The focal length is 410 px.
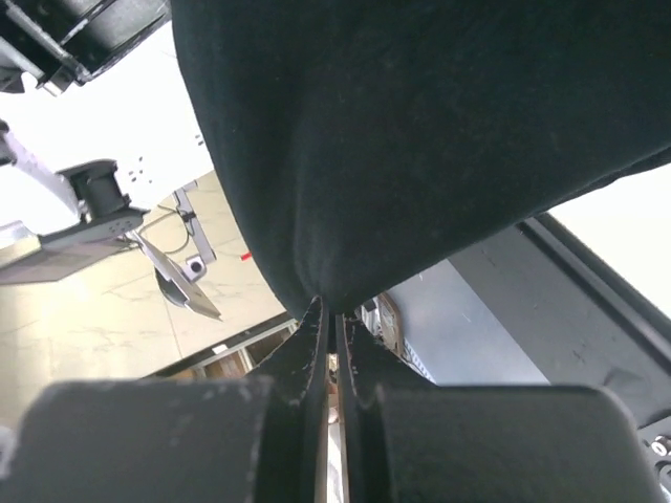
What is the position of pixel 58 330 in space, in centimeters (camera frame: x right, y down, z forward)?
(-172.9, 49.2, 253.6)

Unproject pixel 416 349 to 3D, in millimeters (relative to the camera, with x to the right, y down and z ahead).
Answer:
(152, 177, 744)

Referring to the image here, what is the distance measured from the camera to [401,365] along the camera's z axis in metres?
0.084

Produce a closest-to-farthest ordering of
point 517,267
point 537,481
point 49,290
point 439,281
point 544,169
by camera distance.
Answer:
point 537,481 → point 544,169 → point 517,267 → point 439,281 → point 49,290

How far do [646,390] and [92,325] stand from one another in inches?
114.26

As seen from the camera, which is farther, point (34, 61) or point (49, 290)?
point (49, 290)

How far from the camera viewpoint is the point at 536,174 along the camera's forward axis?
0.446 ft

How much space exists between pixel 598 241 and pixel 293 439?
313 mm

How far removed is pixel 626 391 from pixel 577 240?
12.8 cm

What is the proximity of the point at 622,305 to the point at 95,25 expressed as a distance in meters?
0.388

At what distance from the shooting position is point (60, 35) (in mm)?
230

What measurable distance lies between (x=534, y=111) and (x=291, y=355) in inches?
4.62

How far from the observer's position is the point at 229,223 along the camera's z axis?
3043mm

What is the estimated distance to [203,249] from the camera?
3.080 ft

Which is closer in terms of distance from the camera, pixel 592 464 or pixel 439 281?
pixel 592 464

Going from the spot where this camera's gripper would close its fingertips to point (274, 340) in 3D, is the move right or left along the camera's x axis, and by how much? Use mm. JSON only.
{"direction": "left", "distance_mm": 388}

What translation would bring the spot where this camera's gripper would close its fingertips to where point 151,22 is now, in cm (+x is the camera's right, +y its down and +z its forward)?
(-10.0, -14.6, 7.7)

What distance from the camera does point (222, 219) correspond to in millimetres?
3055

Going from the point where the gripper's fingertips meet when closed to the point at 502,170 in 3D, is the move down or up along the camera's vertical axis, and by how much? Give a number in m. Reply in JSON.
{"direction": "up", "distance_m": 0.046}

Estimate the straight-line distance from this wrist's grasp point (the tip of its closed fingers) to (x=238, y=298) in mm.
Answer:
2703

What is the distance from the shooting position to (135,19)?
0.224m

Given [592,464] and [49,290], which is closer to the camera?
[592,464]

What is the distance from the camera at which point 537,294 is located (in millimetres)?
369

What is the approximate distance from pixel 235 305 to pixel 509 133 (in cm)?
271.9

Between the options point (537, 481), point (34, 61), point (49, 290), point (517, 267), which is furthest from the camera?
point (49, 290)

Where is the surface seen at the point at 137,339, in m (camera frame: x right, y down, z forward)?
(-1.238, 0.546, 2.564)

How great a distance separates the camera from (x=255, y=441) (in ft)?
0.110
